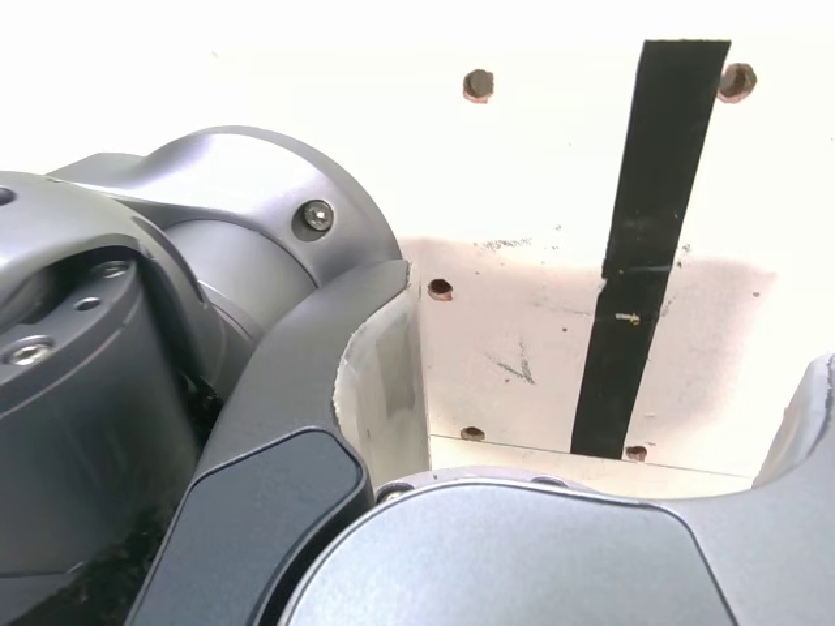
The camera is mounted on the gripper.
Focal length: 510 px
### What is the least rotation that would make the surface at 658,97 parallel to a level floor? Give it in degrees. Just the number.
1

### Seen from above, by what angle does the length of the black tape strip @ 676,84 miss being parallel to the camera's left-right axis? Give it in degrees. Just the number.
88

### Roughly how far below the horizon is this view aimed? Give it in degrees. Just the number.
54

